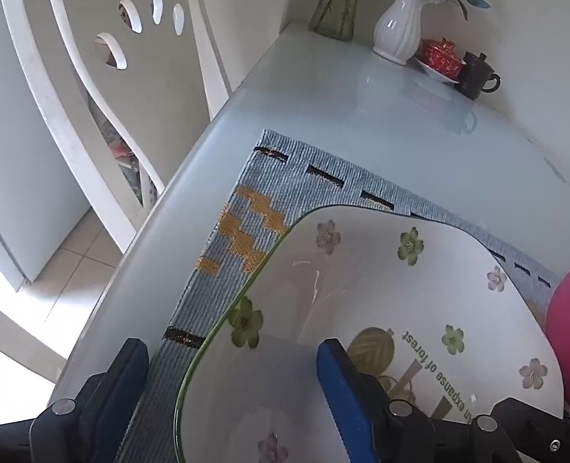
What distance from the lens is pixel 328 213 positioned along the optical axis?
136 millimetres

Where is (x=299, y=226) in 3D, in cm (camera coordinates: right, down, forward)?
(0.6, -0.2, 12.6)

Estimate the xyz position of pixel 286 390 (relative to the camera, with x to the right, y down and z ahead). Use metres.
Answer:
(0.002, 0.056, 0.103)

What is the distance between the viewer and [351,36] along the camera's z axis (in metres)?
0.562

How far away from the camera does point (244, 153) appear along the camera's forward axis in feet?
0.676

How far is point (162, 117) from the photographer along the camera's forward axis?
1.140 feet

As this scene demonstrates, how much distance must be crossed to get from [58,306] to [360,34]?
107.8 centimetres

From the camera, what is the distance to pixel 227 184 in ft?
0.590

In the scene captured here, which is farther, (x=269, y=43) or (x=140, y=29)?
(x=269, y=43)

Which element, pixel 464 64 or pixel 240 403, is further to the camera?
pixel 464 64

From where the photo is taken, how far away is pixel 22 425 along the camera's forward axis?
5.1 cm

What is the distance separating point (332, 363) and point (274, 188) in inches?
4.48

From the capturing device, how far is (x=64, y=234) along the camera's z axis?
0.883 meters

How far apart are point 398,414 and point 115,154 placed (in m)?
0.305

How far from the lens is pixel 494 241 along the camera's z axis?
0.230m

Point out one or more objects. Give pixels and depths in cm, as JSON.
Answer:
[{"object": "white vase", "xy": [397, 27], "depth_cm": 49.7}, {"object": "table", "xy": [389, 123], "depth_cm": 31.2}, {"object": "mat", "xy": [150, 435], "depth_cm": 8.8}, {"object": "plate", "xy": [389, 331], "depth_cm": 13.9}, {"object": "white chair", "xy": [109, 71], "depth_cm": 24.9}]

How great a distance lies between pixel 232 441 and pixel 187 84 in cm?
44.1

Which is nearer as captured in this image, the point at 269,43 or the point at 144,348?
the point at 144,348
